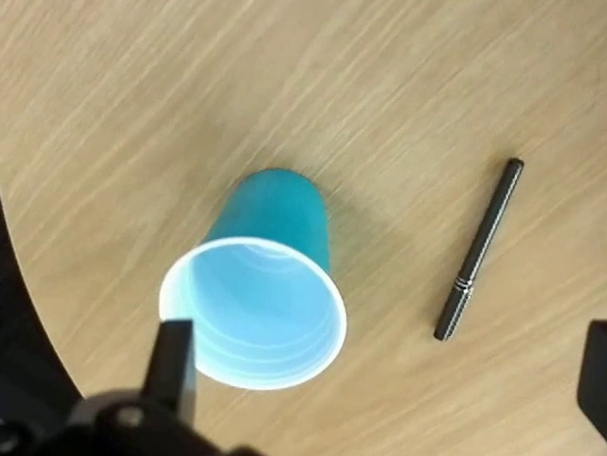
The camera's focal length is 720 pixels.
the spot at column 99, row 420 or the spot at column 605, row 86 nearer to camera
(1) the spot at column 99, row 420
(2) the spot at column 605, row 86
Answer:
1
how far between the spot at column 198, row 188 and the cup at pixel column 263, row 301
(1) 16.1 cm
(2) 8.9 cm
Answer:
2
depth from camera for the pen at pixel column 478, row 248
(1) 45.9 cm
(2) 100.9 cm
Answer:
1
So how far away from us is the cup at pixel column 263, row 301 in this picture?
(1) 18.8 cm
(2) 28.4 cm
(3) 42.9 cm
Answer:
3
